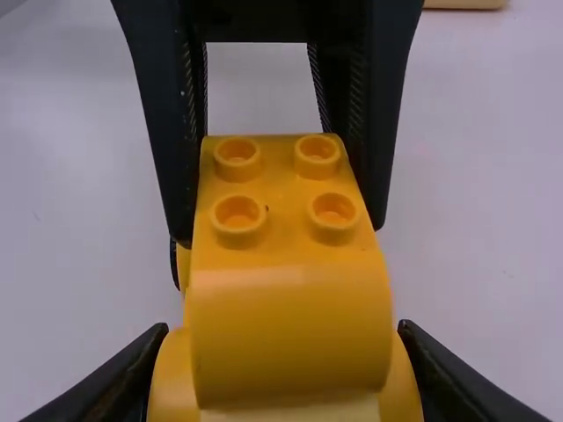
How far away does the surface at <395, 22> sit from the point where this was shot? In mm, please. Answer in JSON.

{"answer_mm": 68}

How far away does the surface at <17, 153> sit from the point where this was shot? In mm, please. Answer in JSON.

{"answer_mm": 175}

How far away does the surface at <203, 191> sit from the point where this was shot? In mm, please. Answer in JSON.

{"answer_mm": 71}

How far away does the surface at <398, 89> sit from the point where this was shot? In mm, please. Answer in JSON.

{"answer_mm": 71}

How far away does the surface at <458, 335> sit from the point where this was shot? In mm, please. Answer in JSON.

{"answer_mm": 112}

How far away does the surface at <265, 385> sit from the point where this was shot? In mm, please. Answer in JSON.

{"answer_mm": 60}

